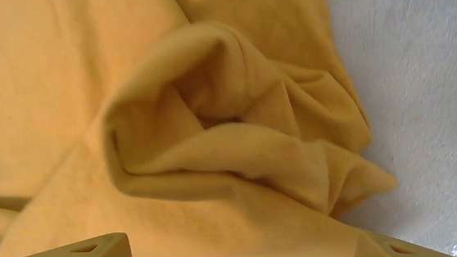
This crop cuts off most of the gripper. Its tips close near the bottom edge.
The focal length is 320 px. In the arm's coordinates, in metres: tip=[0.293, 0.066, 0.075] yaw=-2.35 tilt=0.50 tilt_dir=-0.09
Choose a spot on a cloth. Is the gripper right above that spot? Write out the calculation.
Cloth: pixel (170, 103)
Spot straight below the gripper: (270, 214)
Gap right in the picture: about -0.043 m
Gap up in the picture: about 0.042 m
Picture right, in the arm's axes = (cos(yaw), sin(yaw)) = (cos(-2.35), sin(-2.35)) = (-0.703, -0.711)
Picture up, in the arm's axes = (-sin(yaw), cos(yaw)) = (0.711, -0.703)
Move = gap right * picture right + gap up * picture up = -0.043 * (-0.703, -0.711) + 0.042 * (0.711, -0.703) = (0.060, 0.001) m
Target = tip + move = (0.293, 0.066) + (0.060, 0.001) = (0.353, 0.067) m
Distance to move = sqrt(0.060^2 + 0.001^2) = 0.060 m
Lined up (within 0.02 m)? 0.060 >= 0.02, so no
